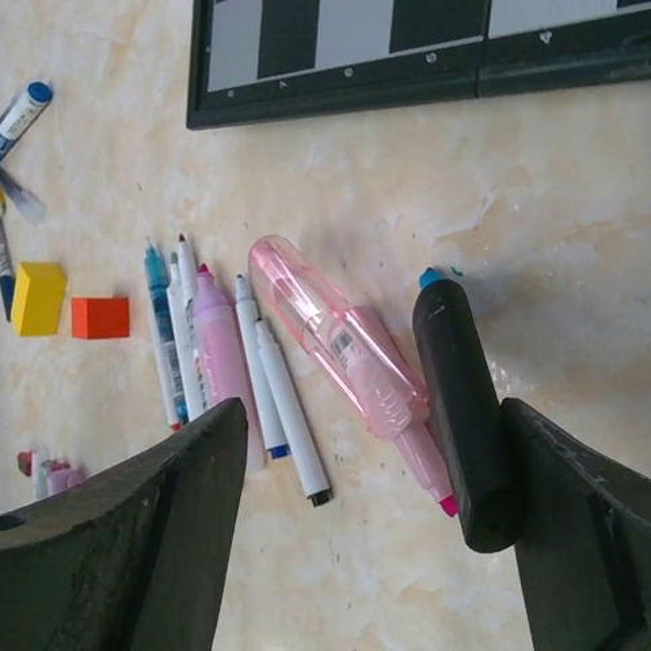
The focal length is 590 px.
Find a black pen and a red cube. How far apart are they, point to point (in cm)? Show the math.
Black pen: pixel (463, 407), depth ≈ 14.1 cm
Red cube: pixel (99, 318), depth ≈ 34.6 cm
Difference across the image ≈ 19.1 cm
Depth difference = 34.6 - 14.1 = 20.5 cm
Distance = √(difference across the image² + depth difference²) = √(19.1² + 20.5²) = 28.0 cm
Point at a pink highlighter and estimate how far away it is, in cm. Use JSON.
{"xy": [350, 346], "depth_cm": 20.8}
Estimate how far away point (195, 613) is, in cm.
10.7
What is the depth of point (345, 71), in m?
0.197
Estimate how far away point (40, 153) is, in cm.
45.6
